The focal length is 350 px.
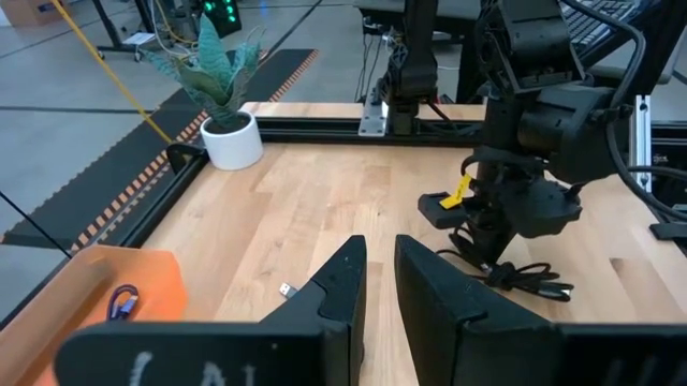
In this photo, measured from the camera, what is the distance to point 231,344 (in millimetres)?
35

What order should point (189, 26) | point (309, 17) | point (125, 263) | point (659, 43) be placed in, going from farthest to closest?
1. point (309, 17)
2. point (189, 26)
3. point (659, 43)
4. point (125, 263)

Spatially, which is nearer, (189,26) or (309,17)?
(189,26)

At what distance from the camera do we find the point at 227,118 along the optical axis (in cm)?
61.6

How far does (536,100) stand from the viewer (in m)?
0.310

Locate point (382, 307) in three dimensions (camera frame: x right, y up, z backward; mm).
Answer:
(43, -130, -410)

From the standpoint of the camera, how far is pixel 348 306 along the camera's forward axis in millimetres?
65

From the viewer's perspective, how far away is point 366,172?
615 mm

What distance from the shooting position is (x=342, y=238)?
0.497m

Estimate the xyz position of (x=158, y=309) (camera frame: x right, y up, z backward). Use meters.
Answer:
(-0.201, -0.120, -0.369)

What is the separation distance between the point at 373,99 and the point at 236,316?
542mm

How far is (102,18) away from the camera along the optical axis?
4215 mm

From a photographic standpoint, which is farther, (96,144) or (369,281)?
(96,144)

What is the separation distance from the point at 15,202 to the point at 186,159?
226.4 cm

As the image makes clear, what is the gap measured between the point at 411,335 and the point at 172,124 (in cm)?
307.1

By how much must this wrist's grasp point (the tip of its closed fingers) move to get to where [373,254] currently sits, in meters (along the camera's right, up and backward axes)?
(0.026, -0.059, -0.362)

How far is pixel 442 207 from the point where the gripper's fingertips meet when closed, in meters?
0.290

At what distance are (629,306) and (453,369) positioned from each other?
1.498 ft

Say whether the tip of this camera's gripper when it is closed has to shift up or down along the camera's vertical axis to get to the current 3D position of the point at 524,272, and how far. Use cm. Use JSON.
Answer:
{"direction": "down", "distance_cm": 7.3}

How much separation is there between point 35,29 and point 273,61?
4.162m

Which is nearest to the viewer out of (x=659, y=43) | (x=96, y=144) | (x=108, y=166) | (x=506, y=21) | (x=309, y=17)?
(x=506, y=21)

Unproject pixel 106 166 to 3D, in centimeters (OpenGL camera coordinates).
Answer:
(-163.6, 20.5, -235.3)

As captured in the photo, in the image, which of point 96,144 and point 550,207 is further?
point 96,144

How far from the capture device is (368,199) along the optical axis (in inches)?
21.99

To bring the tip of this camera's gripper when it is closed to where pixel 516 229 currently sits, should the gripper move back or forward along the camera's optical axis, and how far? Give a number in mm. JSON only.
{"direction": "forward", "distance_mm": 230}

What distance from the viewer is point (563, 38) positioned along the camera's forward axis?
30.2 cm

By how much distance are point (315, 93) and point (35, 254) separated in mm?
2193
